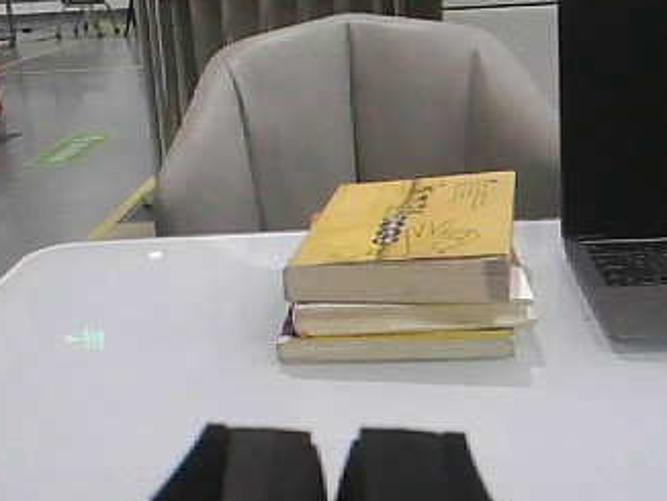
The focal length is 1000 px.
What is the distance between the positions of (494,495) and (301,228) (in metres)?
0.713

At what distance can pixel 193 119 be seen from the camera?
1.136m

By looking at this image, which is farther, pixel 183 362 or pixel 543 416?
pixel 183 362

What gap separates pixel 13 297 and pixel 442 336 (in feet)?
1.211

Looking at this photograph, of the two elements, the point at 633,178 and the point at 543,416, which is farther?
the point at 633,178

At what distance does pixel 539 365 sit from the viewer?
0.624 meters

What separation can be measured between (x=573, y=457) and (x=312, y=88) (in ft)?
2.428

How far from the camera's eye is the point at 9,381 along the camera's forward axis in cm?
65.6

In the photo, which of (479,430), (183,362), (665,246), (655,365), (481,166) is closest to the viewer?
(479,430)

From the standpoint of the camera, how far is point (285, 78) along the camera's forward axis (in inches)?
45.99

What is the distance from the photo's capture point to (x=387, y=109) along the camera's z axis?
1.185 meters

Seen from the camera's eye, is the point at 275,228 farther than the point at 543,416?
Yes

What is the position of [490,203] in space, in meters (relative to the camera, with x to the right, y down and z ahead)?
(0.114, -0.034, 0.732)

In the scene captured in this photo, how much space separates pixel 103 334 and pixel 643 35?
1.551ft

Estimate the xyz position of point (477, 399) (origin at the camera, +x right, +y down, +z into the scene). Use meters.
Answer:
(0.084, 0.087, 0.585)

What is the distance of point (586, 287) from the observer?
72.2 cm

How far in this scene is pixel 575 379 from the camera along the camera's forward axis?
60.2 centimetres

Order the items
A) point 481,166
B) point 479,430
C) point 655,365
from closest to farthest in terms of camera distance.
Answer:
point 479,430 → point 655,365 → point 481,166

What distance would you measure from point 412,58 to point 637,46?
40.6 cm

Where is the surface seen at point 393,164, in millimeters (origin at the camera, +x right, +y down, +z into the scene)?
(72, -102, 1192)

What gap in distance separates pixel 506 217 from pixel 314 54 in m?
0.549

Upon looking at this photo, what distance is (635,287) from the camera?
28.16 inches

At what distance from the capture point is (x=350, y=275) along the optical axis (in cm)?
63.5
